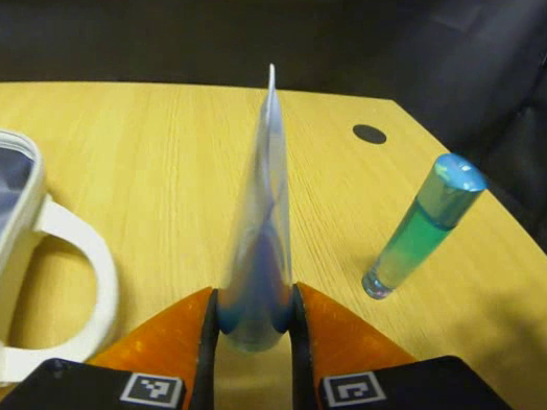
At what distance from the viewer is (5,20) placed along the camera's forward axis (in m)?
0.288

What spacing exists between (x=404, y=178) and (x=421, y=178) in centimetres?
2.8

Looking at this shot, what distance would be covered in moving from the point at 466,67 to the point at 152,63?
0.605 metres

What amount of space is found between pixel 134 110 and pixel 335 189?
0.925 ft

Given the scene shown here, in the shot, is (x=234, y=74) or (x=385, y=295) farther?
(x=234, y=74)

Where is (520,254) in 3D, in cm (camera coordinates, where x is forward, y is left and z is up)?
(32.0, -29.9, -8.5)

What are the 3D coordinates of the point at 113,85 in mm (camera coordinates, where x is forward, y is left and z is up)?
(428, 246, 199)

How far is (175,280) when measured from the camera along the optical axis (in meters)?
0.233

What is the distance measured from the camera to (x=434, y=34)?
47.8 cm

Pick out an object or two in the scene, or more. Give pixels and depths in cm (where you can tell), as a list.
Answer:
- pale tube (263,228)
- table (159,155): 33.5 cm
- blue-green bottle (420,240): 19.6 cm

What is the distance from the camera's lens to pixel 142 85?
446 mm

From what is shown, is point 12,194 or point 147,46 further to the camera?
point 147,46

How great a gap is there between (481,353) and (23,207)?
14.58 inches

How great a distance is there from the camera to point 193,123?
0.396m

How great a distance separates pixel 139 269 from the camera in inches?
9.12

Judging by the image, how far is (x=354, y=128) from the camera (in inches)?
18.03

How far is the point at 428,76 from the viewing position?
1.818 feet

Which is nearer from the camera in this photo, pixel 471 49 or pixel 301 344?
pixel 301 344
